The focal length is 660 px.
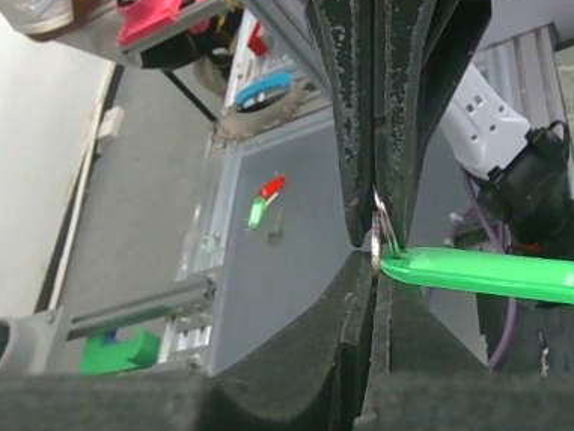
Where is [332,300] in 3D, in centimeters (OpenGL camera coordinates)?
(0.8, -1.4, -11.1)

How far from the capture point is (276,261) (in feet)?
2.936

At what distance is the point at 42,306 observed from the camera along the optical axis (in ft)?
8.849

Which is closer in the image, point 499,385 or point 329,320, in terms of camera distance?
point 499,385

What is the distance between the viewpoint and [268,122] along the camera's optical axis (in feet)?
3.524

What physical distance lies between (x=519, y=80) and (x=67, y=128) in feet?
8.555

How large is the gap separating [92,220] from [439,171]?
2.230 meters

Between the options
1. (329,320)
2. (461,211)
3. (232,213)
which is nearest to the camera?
(329,320)

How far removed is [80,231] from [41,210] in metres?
0.184

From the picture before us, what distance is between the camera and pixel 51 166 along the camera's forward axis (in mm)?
2950

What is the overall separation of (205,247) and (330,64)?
882mm

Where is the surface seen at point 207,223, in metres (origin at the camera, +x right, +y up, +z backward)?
(-0.116, -0.011, -1.030)

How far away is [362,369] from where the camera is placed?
0.083 meters

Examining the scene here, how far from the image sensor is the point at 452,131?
556mm

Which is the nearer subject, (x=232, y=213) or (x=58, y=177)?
(x=232, y=213)

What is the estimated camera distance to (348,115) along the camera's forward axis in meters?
0.130

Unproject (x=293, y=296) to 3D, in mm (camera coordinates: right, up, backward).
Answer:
(11, -101, -843)

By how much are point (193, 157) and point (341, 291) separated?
8.257ft

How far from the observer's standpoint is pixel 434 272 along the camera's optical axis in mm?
122

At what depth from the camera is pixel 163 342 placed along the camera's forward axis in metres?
0.949

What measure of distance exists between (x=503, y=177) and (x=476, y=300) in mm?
174

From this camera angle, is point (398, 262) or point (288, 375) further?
point (398, 262)

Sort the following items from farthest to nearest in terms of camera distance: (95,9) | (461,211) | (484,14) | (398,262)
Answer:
(95,9)
(461,211)
(484,14)
(398,262)
